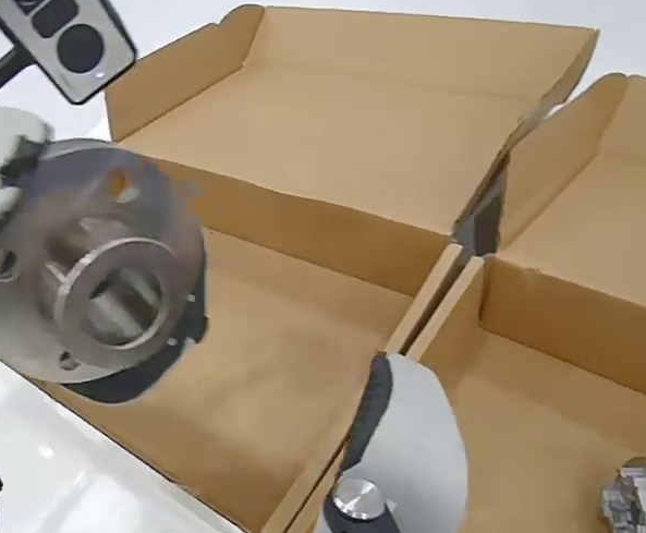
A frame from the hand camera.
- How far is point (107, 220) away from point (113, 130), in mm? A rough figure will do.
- About 418 mm.
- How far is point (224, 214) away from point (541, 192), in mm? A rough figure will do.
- About 237 mm.
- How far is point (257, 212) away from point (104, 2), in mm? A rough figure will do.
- About 248 mm.
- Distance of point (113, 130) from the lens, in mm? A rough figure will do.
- About 470 mm.
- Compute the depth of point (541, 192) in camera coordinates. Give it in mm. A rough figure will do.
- About 382 mm.
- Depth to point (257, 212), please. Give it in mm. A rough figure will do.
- About 433 mm.
